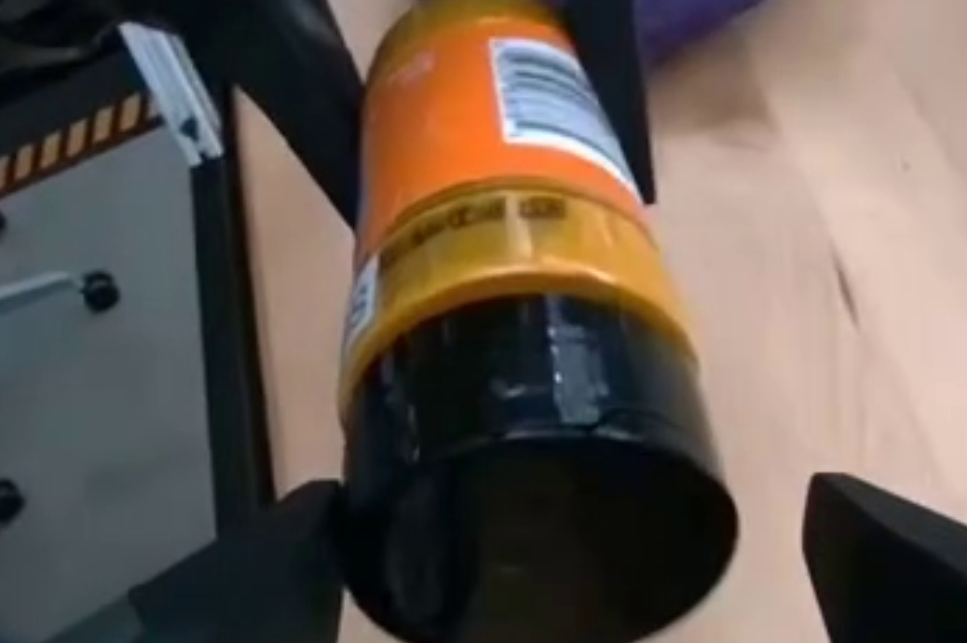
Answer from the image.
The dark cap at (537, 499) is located 1.5 centimeters from the end effector's fingertips.
